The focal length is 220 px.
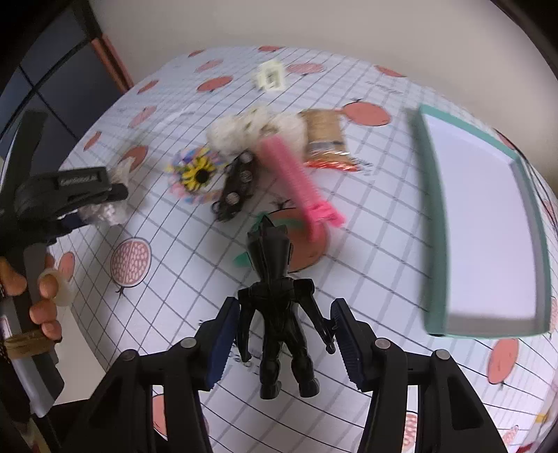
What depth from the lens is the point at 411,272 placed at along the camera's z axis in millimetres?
166

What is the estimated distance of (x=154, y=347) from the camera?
0.166m

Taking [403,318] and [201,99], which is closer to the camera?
[403,318]

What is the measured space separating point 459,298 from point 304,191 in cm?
17.8

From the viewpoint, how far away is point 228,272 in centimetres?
18.4

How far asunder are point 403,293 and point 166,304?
0.216 m

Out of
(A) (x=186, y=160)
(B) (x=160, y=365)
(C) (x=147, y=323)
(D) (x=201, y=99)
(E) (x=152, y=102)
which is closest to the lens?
(B) (x=160, y=365)

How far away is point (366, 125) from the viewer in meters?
0.231

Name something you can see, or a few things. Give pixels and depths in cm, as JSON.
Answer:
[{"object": "bag", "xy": [105, 213], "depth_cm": 17.6}, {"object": "teal-rimmed tray", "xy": [432, 216], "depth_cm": 17.9}, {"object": "gold-orange packet", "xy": [326, 141], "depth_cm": 19.4}]

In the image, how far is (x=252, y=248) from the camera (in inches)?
4.87

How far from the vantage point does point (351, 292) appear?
168mm

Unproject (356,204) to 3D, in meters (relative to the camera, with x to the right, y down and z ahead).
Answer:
(0.070, -0.040, 0.194)

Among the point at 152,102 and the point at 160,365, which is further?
the point at 152,102

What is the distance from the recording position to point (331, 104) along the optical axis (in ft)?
0.824

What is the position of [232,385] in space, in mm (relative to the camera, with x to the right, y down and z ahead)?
(-43, 117, 150)

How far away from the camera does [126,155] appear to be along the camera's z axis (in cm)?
27.2

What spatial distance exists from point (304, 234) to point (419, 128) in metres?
0.226

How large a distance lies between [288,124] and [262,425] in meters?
0.285
